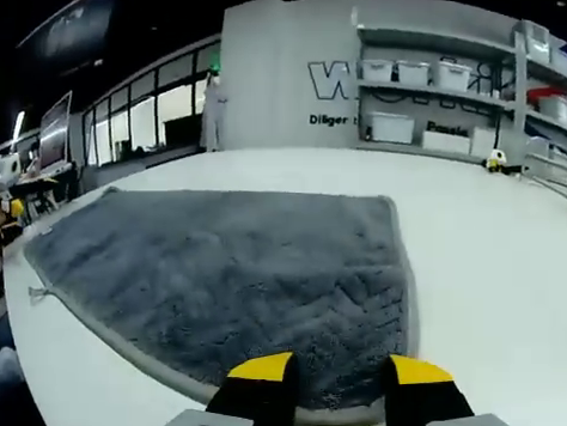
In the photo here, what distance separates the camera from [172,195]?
467 millimetres

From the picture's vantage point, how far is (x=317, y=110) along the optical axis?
8.752 feet

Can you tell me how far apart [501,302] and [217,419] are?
0.642 feet

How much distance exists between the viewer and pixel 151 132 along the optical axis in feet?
13.92

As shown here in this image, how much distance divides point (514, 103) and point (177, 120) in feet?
14.70

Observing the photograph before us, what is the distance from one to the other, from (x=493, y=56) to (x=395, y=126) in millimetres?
1381

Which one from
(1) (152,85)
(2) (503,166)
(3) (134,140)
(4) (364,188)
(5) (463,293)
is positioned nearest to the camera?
(5) (463,293)

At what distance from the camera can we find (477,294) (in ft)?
0.46

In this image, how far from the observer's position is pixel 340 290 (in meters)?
0.16

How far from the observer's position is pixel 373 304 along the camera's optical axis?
144mm

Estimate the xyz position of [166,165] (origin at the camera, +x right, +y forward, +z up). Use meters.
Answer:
(-0.548, 1.077, 0.227)

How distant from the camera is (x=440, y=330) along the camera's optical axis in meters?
0.12

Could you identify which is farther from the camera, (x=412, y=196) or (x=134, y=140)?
(x=134, y=140)

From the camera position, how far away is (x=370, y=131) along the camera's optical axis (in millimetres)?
2252

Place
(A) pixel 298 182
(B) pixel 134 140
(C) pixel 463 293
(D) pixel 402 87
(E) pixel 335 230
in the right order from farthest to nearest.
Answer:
1. (B) pixel 134 140
2. (D) pixel 402 87
3. (A) pixel 298 182
4. (E) pixel 335 230
5. (C) pixel 463 293

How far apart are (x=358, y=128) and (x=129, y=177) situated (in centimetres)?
224.5

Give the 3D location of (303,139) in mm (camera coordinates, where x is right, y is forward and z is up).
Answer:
(202, 2824, 846)

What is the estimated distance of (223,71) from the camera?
2.71 meters

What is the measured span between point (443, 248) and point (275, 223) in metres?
0.18

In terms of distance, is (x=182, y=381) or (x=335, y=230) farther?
(x=335, y=230)

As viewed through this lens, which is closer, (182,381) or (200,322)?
(182,381)

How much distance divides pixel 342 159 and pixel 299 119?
2.18 metres

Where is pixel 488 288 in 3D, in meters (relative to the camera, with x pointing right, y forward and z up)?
(0.159, 0.144, -0.057)
